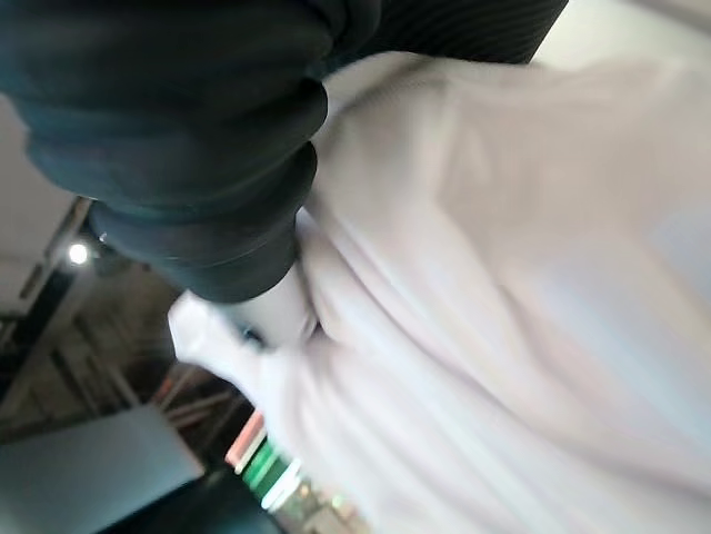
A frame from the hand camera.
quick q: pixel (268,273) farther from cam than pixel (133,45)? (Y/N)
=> Y
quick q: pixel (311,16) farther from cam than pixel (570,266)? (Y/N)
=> N
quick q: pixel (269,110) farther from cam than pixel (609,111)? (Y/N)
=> N
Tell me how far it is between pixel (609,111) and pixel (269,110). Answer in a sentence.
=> Measured point to point, pixel (609,111) and pixel (269,110) are 12.4cm apart.
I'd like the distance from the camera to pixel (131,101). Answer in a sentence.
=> The depth at pixel (131,101) is 5.4cm.
